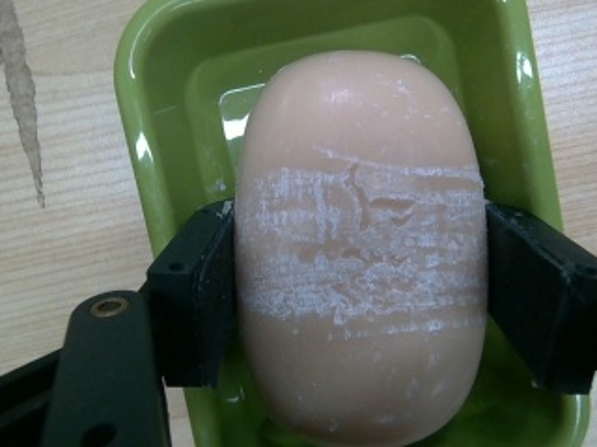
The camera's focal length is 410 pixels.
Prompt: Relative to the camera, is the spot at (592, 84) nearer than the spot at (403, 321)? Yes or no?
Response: no

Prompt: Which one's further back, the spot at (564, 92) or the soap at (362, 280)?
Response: spot at (564, 92)

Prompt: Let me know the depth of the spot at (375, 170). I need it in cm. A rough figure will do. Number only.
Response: 7

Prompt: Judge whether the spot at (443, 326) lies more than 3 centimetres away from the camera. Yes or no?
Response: yes

